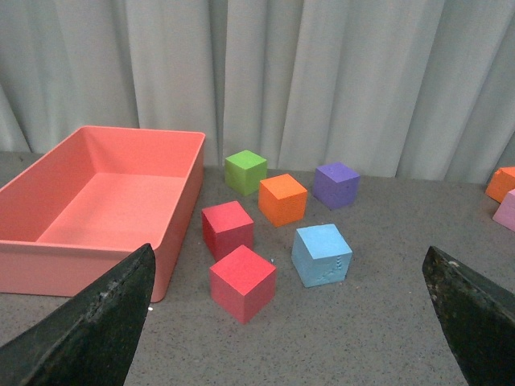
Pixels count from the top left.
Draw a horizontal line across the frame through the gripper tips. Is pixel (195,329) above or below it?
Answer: Below.
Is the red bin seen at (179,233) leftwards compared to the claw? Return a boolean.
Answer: True
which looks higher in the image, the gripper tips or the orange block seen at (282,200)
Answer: The orange block seen at (282,200).
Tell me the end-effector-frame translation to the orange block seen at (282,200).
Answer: 33 millimetres to the right, 201 millimetres down, 375 millimetres forward.
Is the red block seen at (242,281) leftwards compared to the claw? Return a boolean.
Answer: True
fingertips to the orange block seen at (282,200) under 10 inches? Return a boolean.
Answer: False
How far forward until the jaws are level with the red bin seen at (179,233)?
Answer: 300 millimetres.
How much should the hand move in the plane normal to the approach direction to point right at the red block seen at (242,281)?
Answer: 27 millimetres to the left, 206 millimetres down.
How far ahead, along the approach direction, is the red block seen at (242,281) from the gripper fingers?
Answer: 198 millimetres.
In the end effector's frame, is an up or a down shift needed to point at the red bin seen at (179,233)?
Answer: Down.
